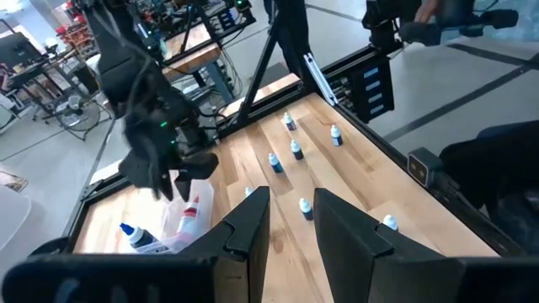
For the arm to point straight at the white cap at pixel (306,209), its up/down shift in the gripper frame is 19cm down.
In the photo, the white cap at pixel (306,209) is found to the right of the gripper.
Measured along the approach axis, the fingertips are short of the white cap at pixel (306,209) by 31cm.
